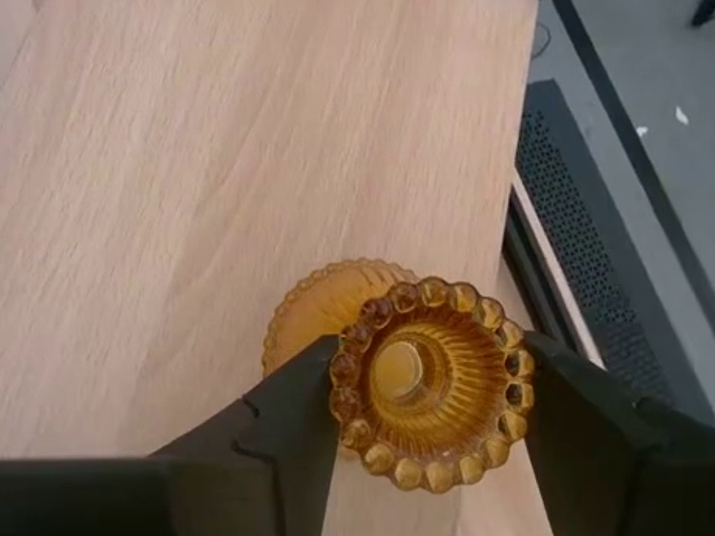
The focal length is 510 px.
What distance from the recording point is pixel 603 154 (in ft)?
4.750

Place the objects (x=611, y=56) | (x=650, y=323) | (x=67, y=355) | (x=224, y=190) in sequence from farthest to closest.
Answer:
1. (x=611, y=56)
2. (x=650, y=323)
3. (x=224, y=190)
4. (x=67, y=355)

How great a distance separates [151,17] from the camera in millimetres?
203

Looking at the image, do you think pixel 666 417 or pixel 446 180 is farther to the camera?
pixel 446 180

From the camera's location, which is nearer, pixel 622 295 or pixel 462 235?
pixel 462 235

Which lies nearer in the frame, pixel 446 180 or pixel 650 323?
pixel 446 180

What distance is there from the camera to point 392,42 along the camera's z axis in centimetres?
22.2

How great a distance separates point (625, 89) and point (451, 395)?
1.735 metres

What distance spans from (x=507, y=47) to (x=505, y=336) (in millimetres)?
185

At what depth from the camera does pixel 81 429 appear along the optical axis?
0.165 m

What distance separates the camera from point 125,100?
0.193 metres

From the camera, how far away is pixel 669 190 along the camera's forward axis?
4.800 ft

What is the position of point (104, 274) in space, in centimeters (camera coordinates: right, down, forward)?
(-8.7, 0.2, 17.8)

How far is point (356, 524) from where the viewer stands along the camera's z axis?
0.174m

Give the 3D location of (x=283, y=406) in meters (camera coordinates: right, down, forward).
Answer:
(-0.010, 0.019, 0.071)

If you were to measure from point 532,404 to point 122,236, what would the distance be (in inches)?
5.93

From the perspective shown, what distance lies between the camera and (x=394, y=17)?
22.5cm

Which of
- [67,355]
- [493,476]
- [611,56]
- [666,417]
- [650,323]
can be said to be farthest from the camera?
[611,56]

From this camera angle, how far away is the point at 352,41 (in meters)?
0.218

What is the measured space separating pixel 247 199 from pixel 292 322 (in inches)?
2.14

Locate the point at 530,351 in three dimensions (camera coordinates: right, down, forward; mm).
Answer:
(33, 16, 95)

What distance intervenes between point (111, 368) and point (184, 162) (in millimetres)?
78

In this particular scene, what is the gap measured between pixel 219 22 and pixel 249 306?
118mm
